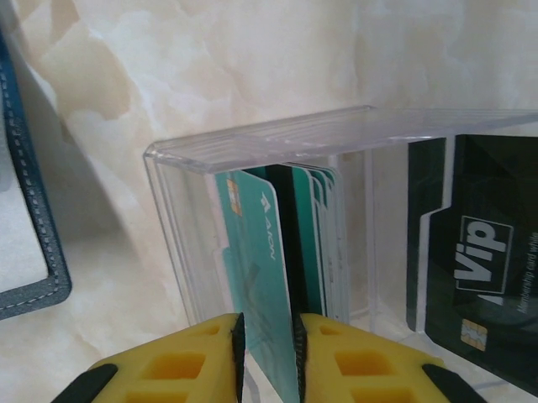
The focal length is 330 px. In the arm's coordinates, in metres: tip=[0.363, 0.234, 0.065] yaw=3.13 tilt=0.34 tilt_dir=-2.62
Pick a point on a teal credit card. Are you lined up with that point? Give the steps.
Teal credit card: pixel (250, 248)
Where the gripper would land: (265, 318)
Offset right in the picture ≈ 0.000 m
Offset up in the picture ≈ 0.018 m
Picture right, in the arm's axes = (cos(yaw), sin(yaw)) = (cos(3.13), sin(3.13)) = (-1.000, 0.012)
Picture up, in the arm's axes = (-sin(yaw), cos(yaw)) = (-0.012, -1.000)
Move = offset right × picture right + offset up × picture up = 0.000 × (-1.000, 0.012) + 0.018 × (-0.012, -1.000) = (0.000, -0.018) m
Goal = tip + move = (0.363, 0.234) + (0.000, -0.018) = (0.363, 0.216) m
Length of the move = √(0.000² + (-0.018)²) = 0.018 m
Lined up (within 0.02 m)? 0.018 < 0.02, so yes
